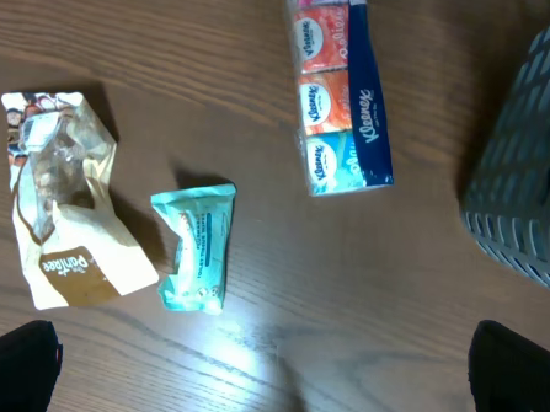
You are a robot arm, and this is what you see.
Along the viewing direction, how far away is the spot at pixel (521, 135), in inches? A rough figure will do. 12 in.
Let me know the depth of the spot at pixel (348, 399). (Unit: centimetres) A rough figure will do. 42 cm.
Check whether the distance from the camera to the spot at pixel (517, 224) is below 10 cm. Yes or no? No.
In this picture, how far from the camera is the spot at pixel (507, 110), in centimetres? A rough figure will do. 36 cm.
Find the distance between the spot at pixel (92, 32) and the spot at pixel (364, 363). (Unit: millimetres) 447 mm.
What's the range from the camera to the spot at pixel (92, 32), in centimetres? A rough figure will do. 41 cm.
